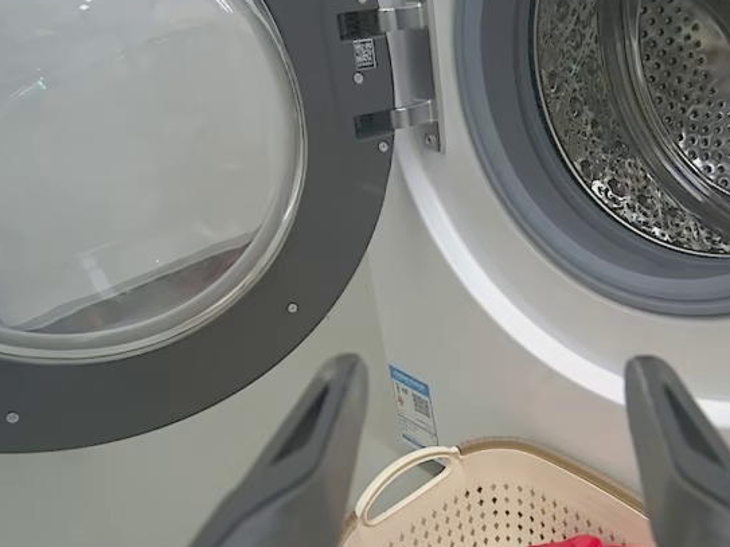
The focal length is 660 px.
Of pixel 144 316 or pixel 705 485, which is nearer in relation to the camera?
pixel 705 485

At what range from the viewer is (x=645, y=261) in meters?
0.451

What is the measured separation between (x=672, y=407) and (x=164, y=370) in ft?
1.430

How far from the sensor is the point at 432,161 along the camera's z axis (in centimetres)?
56.0

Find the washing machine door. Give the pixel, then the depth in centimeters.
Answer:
[2,121], 39.6 centimeters

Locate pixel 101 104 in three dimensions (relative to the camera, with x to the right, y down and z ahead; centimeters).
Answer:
(-14.6, -9.4, 41.6)

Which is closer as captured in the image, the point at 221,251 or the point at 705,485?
the point at 705,485

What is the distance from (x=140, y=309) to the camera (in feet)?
1.503

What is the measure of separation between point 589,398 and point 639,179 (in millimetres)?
366

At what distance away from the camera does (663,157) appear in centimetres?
78.4

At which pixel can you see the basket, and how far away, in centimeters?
(416, 532), 54.4 centimeters

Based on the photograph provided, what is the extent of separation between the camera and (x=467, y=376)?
596 millimetres

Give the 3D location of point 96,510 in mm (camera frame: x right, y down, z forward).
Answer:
(-307, 272, 783)

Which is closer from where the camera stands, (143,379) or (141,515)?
(143,379)

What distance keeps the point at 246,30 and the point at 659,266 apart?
306 millimetres

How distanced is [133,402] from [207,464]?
38.3 centimetres

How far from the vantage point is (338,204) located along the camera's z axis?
51.6 centimetres

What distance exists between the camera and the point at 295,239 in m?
0.502

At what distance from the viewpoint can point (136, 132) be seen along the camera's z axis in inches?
16.89
